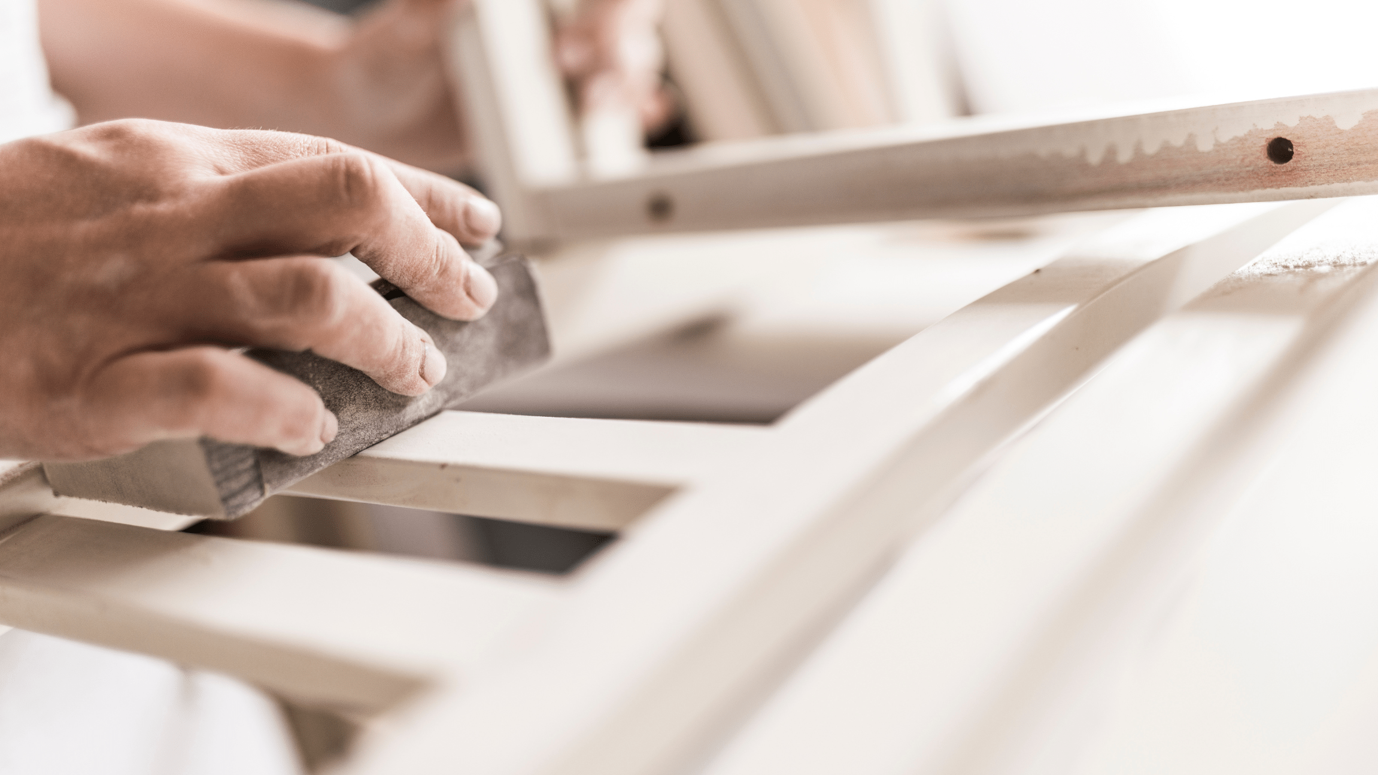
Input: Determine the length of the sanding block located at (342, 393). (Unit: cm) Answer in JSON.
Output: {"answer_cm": 11.5}
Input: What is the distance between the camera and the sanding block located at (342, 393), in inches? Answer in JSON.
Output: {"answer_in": 11.0}
